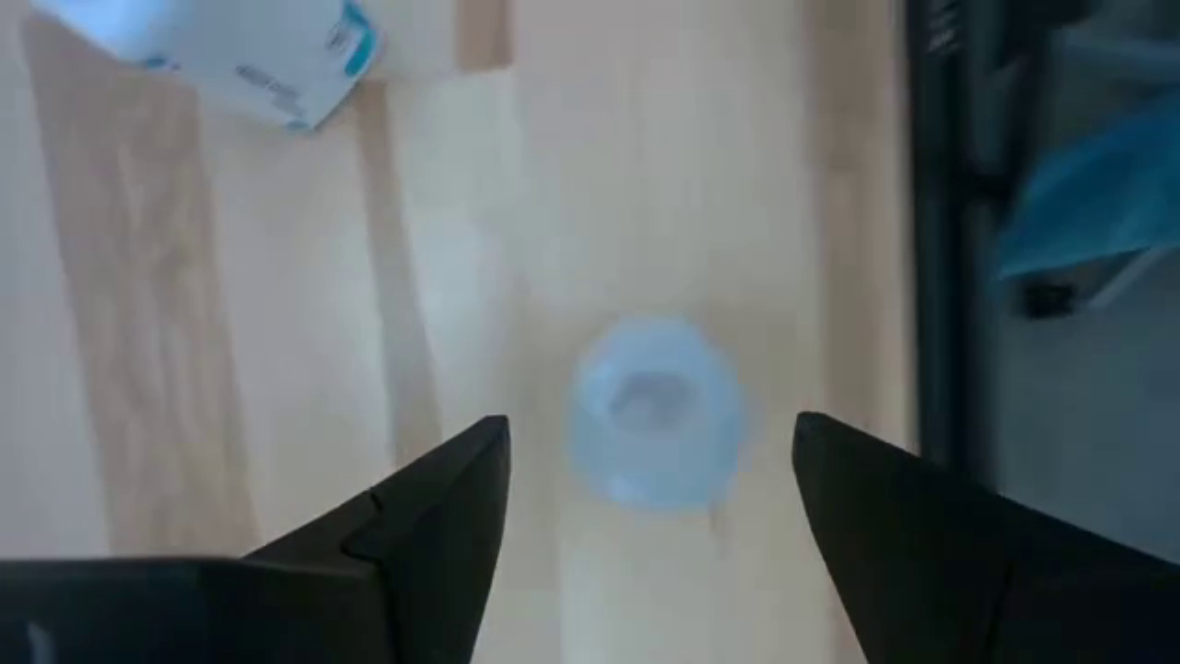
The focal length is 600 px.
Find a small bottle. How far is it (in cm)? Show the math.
Position in the image: (660, 415)
Edge pixels: (655, 505), (665, 319)
Span in the image = √((665 − 655)² + (505 − 319)²) = 186 px
Physical span ≈ 5.1 cm
Depth = focal length × physical span / span in the image = 600 × 5.1 / 186 = 16.5 cm
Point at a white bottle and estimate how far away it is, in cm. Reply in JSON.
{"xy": [277, 54], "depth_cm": 12.4}
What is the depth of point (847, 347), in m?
0.156
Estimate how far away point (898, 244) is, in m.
0.152
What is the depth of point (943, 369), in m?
0.154
